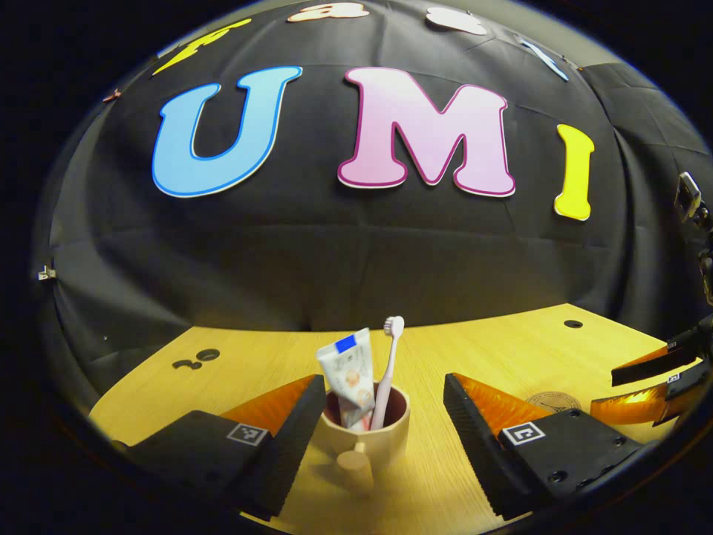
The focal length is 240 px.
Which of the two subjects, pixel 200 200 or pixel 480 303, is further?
pixel 480 303

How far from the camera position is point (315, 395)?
0.393 feet

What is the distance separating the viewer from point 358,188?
387mm

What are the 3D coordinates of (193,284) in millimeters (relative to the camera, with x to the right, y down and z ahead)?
(-351, 37, 421)

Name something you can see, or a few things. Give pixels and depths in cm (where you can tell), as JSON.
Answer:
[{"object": "beige ceramic cup", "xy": [365, 435], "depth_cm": 13.5}, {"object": "light wooden desktop", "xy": [430, 357], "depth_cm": 37.1}, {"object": "round brown cork coaster", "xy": [553, 403], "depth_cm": 18.1}, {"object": "blue band", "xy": [346, 343]}]

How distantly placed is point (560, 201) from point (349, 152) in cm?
50.9

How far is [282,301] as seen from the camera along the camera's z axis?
461 mm

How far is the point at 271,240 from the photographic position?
409 mm

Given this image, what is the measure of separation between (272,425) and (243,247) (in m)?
0.39

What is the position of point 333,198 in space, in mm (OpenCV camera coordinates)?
(-42, -133, 390)

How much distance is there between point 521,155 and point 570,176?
0.19 metres

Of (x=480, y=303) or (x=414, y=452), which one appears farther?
(x=480, y=303)

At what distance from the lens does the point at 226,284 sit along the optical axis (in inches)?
17.08

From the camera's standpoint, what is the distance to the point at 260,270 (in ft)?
1.41

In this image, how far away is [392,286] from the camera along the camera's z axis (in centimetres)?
46.0

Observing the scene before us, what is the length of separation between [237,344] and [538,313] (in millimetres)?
730

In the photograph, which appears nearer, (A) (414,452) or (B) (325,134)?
(A) (414,452)

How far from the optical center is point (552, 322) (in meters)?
0.43
